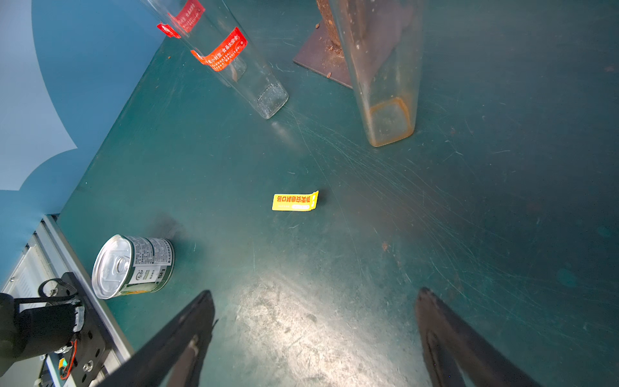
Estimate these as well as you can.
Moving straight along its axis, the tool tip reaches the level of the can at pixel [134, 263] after 15.2 cm.
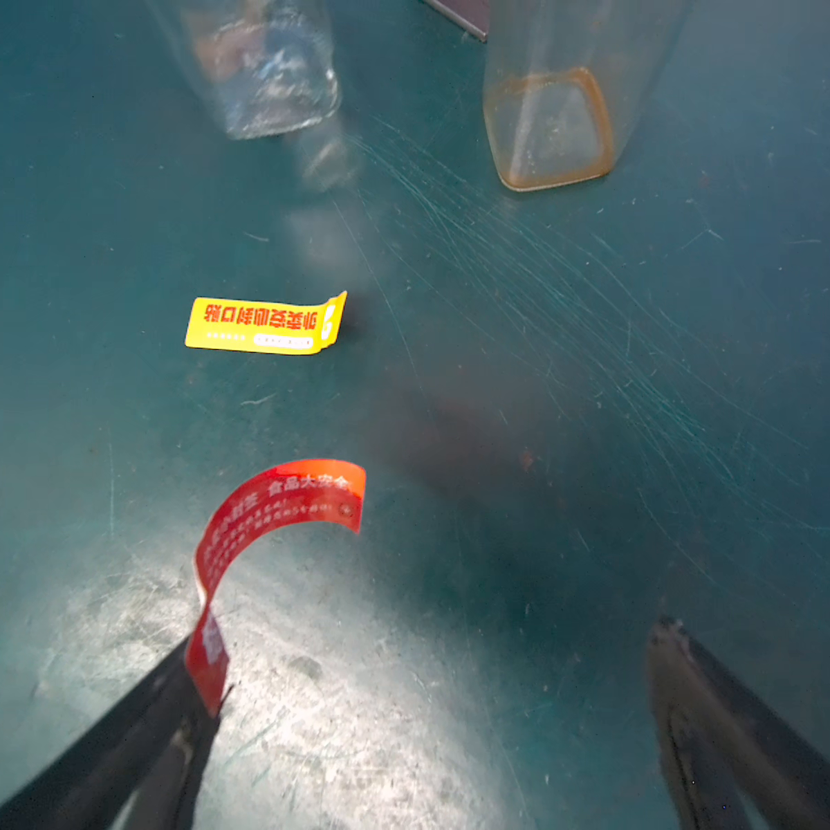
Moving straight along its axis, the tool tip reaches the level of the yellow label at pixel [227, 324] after 13.2 cm.
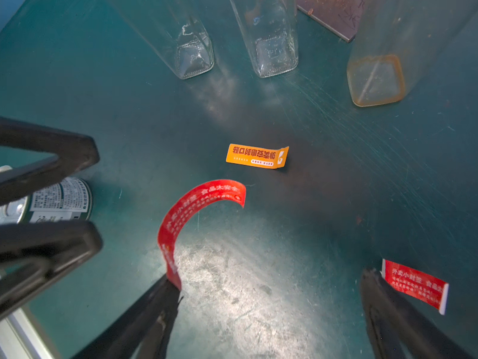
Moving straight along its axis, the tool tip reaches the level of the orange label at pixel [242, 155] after 15.3 cm.
